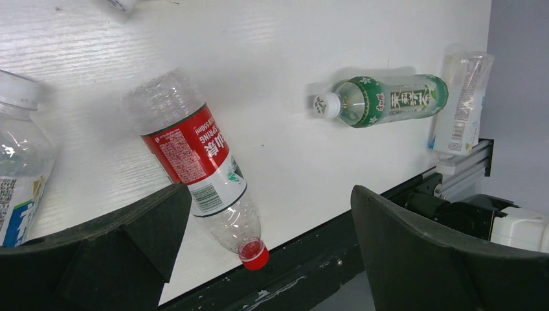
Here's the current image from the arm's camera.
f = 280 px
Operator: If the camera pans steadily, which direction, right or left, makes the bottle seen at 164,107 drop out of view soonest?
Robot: right
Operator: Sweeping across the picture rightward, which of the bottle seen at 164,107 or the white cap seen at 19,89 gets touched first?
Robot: the white cap
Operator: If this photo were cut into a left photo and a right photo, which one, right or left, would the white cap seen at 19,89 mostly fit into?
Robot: left
